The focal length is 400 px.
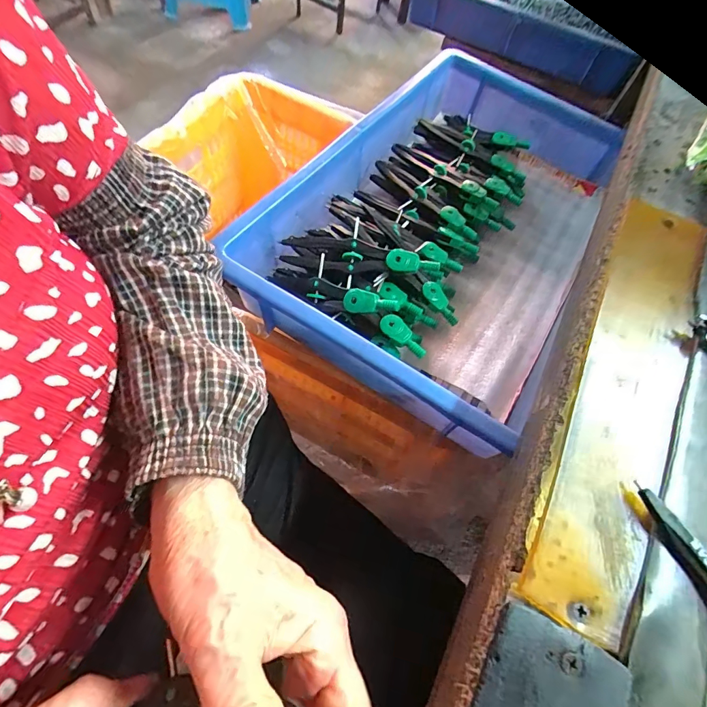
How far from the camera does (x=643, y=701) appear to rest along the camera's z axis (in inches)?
5.89

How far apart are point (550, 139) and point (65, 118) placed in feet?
1.713

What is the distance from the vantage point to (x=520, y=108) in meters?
0.494

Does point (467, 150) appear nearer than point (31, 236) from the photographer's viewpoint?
No

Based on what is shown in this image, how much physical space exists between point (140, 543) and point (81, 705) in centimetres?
9.3

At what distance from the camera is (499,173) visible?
0.459 m

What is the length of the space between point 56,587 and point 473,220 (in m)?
0.446

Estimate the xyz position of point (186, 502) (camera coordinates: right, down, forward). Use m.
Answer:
(-0.075, 0.067, 0.179)

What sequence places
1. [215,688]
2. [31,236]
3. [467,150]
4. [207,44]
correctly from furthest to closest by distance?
1. [207,44]
2. [467,150]
3. [31,236]
4. [215,688]

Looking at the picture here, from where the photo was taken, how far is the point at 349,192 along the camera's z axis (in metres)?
0.418

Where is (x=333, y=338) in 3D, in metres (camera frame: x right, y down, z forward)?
(-0.015, -0.011, 0.287)

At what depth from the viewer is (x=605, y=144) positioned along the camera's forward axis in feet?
1.594

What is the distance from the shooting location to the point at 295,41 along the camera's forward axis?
1.696 metres

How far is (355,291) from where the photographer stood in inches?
12.61

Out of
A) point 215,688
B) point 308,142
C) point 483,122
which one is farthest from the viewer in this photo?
point 308,142

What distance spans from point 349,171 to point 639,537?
1.271 ft

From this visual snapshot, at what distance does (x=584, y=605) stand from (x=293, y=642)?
0.119m

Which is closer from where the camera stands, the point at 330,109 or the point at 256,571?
the point at 256,571

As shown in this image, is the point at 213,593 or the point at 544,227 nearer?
the point at 213,593

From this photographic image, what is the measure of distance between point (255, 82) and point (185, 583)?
25.28 inches

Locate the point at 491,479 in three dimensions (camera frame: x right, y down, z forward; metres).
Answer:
(0.120, 0.110, 0.346)

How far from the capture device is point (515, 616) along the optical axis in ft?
0.499

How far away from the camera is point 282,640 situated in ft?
0.512
